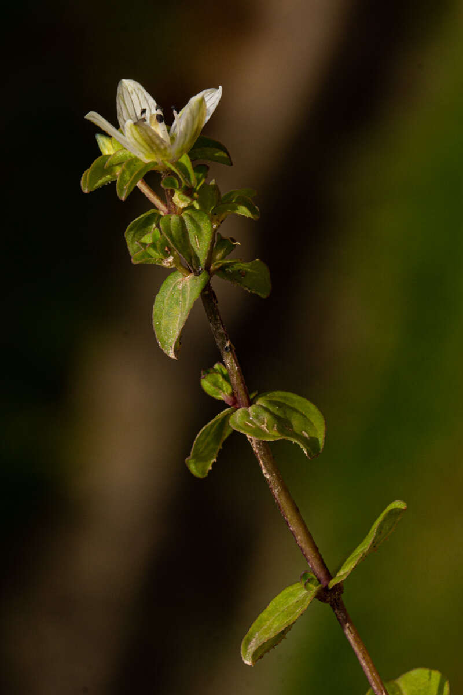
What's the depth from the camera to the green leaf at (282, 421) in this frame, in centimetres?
Looks like 13 cm.
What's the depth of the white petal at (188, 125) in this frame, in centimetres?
Looks like 12 cm.
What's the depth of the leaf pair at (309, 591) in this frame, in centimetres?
Looks like 14 cm.
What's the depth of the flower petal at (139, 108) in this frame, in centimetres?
Looks like 15 cm.
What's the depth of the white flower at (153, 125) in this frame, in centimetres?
Looks like 13 cm.
